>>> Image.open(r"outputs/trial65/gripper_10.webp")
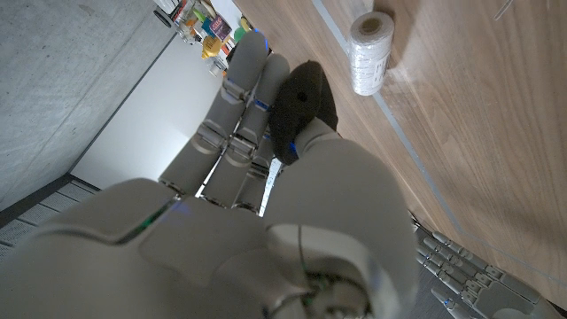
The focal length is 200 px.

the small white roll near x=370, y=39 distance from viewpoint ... 23cm.
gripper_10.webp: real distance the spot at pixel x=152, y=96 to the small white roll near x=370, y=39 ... 222cm.
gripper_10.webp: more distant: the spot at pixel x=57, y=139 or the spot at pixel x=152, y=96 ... The spot at pixel x=152, y=96.
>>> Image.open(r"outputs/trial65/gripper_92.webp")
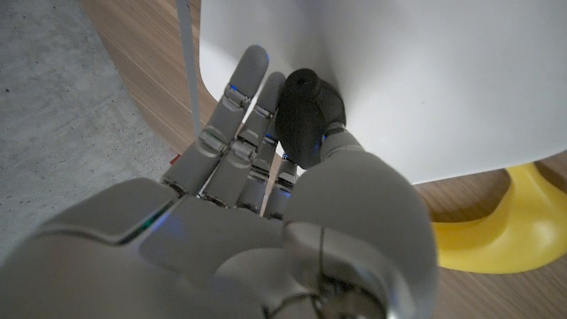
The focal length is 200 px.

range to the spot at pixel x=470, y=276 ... 22cm.
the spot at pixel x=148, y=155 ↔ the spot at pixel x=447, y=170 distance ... 92cm.
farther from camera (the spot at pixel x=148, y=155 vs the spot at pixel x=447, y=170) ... The spot at pixel x=148, y=155.
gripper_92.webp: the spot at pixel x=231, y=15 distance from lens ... 16cm.
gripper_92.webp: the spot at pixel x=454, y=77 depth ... 10cm.
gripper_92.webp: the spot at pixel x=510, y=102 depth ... 10cm.
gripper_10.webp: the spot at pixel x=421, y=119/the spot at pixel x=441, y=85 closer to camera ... The spot at pixel x=441, y=85.
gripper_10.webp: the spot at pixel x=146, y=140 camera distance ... 200cm.
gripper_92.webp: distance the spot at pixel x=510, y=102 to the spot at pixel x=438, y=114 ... 3cm.
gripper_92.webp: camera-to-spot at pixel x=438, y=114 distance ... 12cm.
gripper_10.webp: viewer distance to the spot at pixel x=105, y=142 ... 188cm.
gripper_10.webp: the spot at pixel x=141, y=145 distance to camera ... 199cm.
